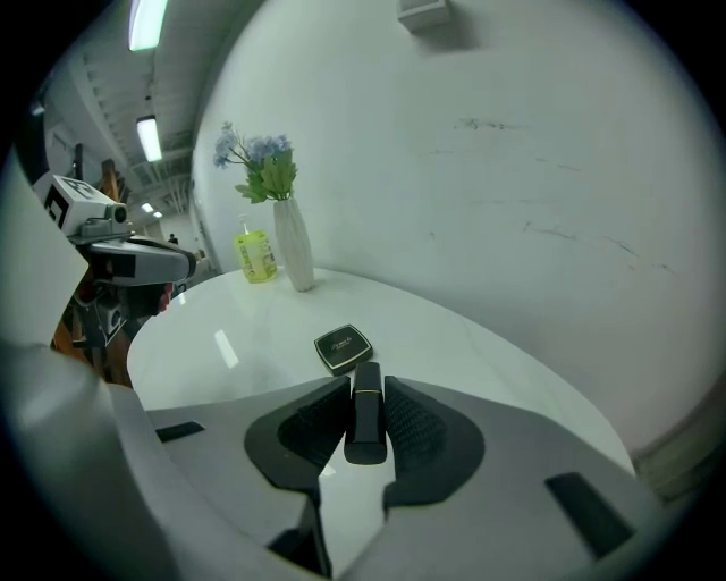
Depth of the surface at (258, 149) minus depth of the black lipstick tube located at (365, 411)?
0.124 m
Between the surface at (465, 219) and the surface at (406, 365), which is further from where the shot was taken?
The surface at (465, 219)
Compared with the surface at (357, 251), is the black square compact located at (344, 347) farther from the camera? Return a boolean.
False
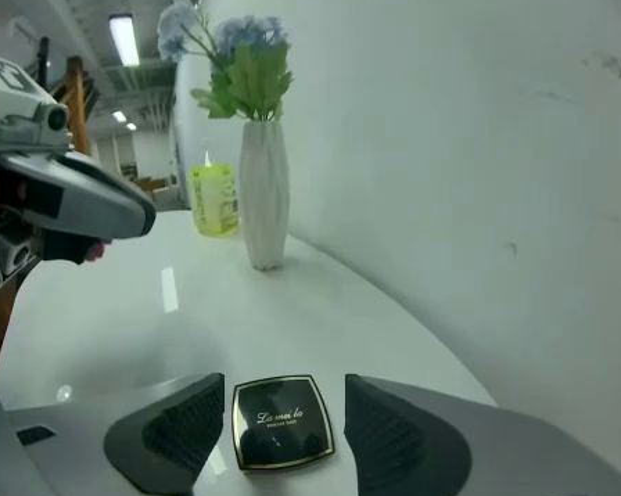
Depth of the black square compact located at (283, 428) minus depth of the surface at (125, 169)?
-3.545 m
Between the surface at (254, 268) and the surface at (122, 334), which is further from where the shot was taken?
The surface at (254, 268)
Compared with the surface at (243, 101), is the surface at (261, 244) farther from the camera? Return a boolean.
True
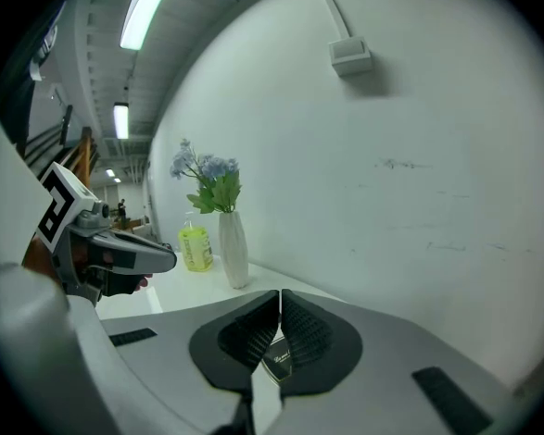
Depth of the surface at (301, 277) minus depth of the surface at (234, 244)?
0.054 m
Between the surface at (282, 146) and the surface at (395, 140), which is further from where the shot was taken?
The surface at (282, 146)
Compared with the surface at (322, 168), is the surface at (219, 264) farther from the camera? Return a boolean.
True
